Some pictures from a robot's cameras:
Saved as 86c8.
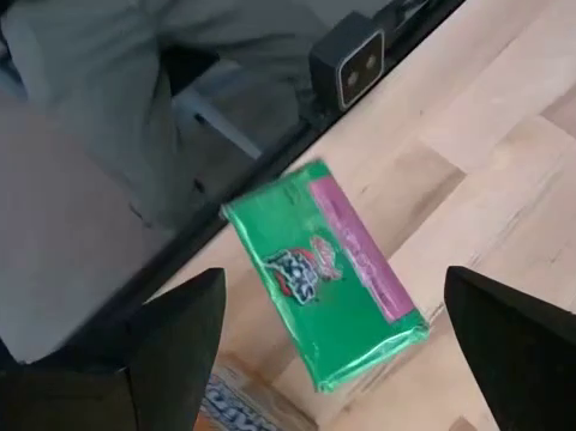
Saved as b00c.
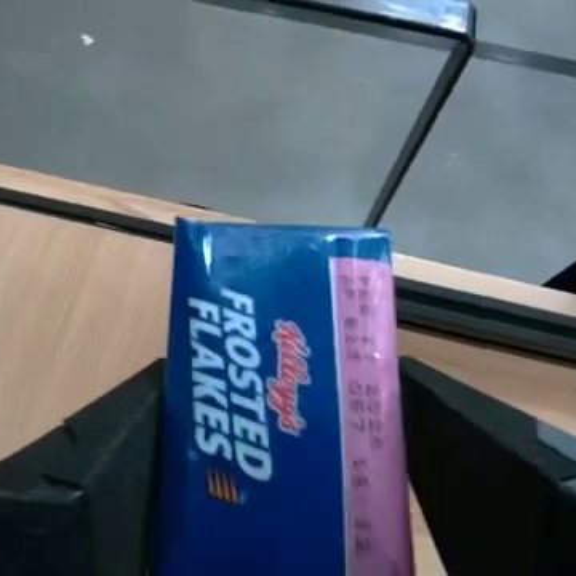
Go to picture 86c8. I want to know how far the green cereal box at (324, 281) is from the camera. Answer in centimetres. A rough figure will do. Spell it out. Thirteen centimetres.
